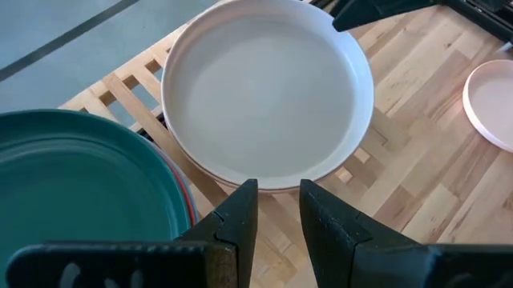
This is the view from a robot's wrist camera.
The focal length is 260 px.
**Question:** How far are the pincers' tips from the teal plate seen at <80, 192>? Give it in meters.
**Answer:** 0.156 meters in a straight line.

